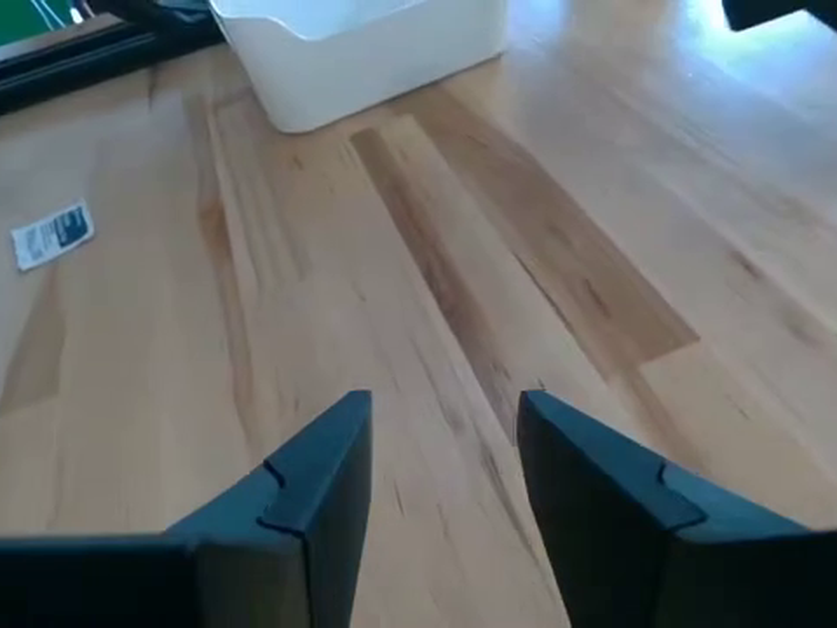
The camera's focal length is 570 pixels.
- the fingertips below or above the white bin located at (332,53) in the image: below
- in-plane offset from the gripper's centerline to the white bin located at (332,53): 5.3 cm to the left, 8.6 cm up
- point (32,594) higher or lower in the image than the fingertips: lower
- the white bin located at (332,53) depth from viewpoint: 34.7 cm
